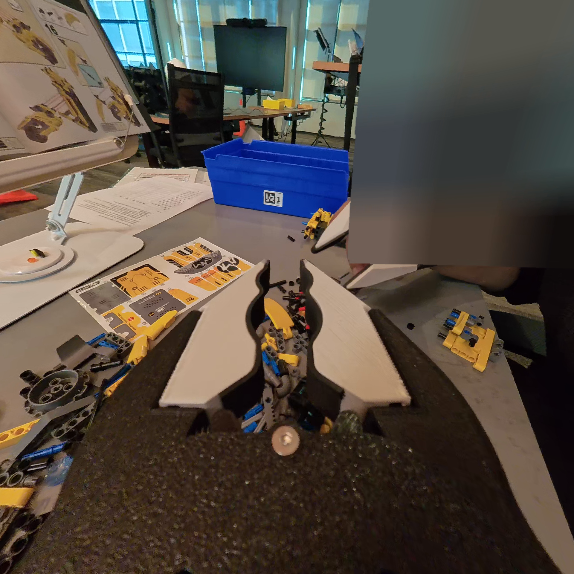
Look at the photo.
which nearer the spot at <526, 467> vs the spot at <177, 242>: spot at <526, 467>
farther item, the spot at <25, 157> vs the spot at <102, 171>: spot at <102, 171>
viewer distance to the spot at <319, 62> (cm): 135
